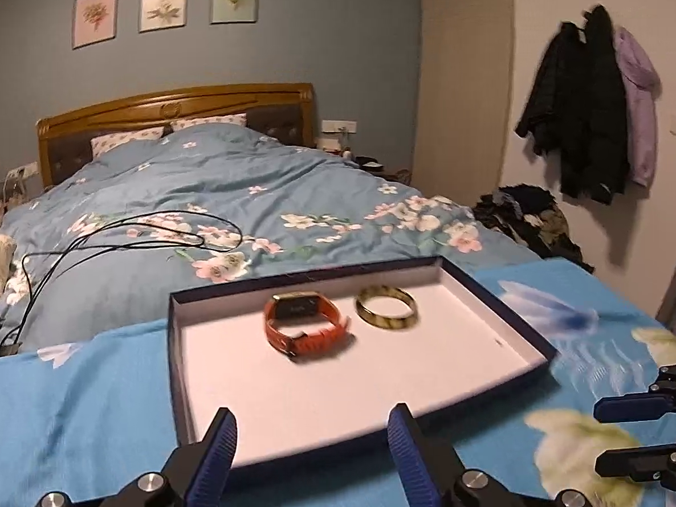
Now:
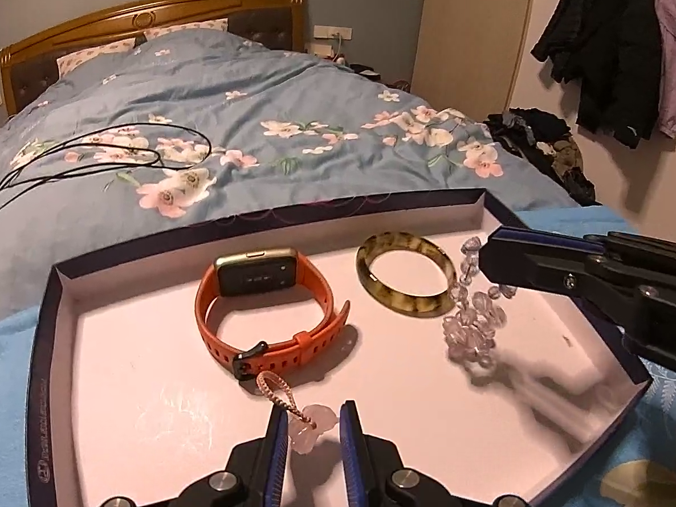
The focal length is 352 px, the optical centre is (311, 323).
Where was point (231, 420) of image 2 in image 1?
[285, 380]
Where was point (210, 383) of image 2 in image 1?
[272, 359]
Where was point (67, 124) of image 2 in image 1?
[118, 204]
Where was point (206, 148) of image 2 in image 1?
[238, 237]
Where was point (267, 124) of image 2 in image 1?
[287, 217]
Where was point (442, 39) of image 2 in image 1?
[437, 126]
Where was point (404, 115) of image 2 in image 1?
[399, 206]
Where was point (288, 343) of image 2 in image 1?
[317, 335]
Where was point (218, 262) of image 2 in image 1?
[274, 297]
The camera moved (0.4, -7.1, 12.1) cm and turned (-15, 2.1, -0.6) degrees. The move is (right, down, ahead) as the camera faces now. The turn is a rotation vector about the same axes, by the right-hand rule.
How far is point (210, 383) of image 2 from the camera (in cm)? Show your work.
Match in image 1: (272, 359)
Lens distortion: small
Corrected for the turn = (272, 359) rotated by (15, -2.1, 0.6) degrees = (259, 266)
Shift in y = 266 - 383 = -117 px
Pixels from centre = 266 - 323 = -57 px
Depth = (focal length * move down - pixels from centre * move ahead) / shift = (352 * (-7.1) - (-57) * 12.1) / (-117) = (-2499.2 - (-689.7)) / (-117) = -1809.5 / (-117) = 15.5 cm
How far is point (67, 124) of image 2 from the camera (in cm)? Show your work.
Match in image 1: (118, 204)
Lens distortion: too large to triangulate
Estimated depth ~ 53.5 cm
